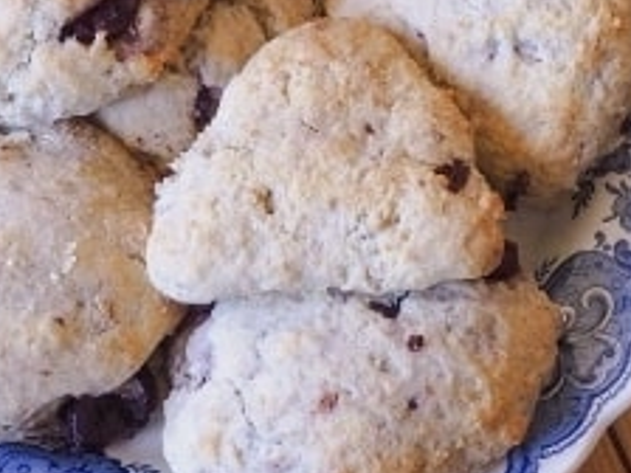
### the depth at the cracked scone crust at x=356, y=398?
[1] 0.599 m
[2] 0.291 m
[1] 0.599 m

